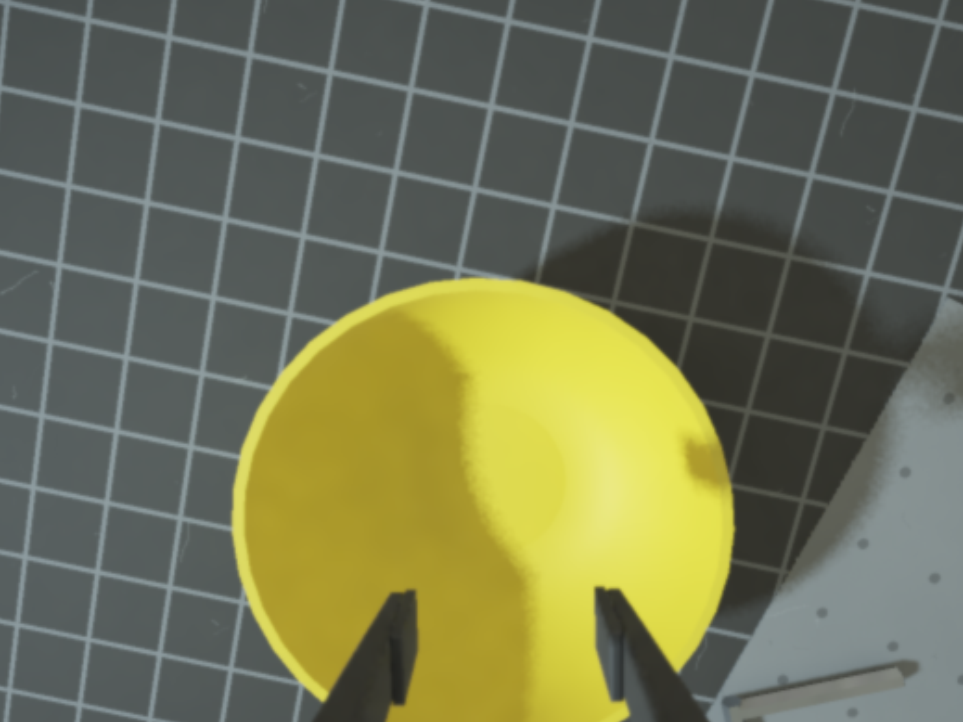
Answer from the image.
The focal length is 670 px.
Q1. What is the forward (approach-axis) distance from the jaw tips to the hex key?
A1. ~8 cm

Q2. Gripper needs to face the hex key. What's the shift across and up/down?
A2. Right by 10 cm; down by 7 cm

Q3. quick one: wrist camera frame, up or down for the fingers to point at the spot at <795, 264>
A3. Up

